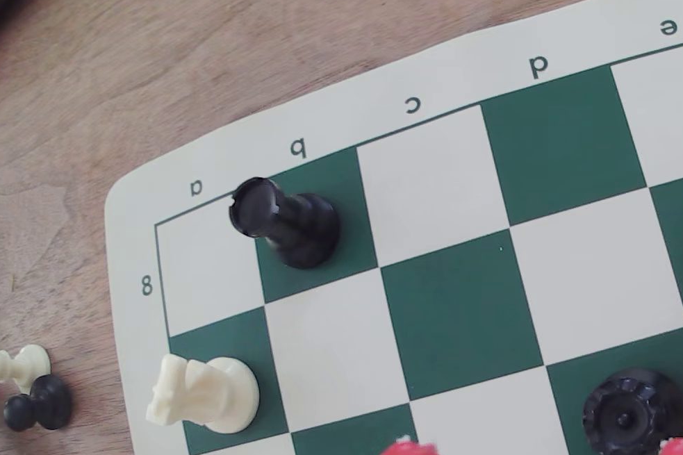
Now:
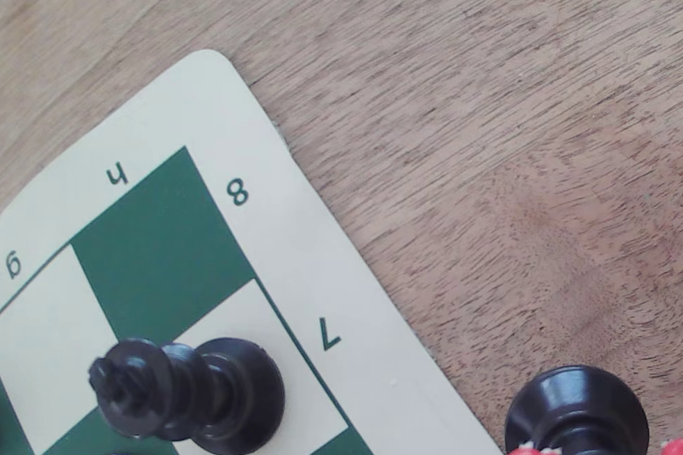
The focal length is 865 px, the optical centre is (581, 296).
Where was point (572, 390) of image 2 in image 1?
out of view
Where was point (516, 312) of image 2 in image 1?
out of view
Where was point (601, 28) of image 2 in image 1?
out of view
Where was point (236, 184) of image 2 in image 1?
out of view
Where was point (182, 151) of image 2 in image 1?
out of view
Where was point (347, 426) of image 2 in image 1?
out of view
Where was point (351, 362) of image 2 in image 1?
out of view
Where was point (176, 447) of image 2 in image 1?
out of view
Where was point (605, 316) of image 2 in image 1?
out of view
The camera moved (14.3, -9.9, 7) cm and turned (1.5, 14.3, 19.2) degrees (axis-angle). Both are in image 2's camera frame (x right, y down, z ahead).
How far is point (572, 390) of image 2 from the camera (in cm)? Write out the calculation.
In image 1: out of view, so can't triangulate
Estimated depth ≈ 13.7 cm
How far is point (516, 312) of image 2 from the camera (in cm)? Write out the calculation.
In image 1: out of view, so can't triangulate
Estimated depth ≈ 17.6 cm
